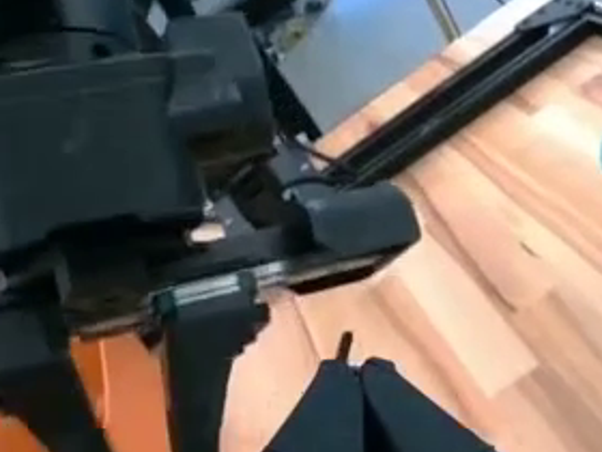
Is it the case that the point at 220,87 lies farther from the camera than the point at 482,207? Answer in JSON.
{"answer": false}
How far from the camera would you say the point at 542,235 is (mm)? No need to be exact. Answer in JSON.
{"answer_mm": 535}
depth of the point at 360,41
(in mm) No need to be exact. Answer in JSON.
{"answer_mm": 3448}
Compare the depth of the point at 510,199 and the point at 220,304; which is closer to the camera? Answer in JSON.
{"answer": "point at 220,304"}
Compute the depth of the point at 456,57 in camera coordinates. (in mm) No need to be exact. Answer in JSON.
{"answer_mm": 829}
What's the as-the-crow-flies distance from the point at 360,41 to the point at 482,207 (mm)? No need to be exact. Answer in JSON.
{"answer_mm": 2977}
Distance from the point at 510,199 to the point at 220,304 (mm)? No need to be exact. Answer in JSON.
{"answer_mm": 453}
